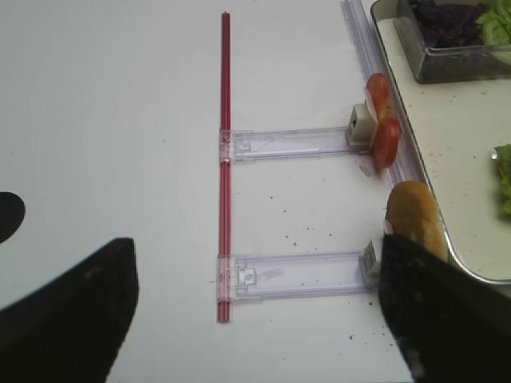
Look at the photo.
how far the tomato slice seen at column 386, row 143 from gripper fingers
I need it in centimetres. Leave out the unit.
25.4
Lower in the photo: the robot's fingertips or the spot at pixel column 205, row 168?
the robot's fingertips
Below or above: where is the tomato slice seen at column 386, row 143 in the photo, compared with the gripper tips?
above
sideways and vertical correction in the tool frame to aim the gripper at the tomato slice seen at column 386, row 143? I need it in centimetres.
11.4 right, 3.0 down
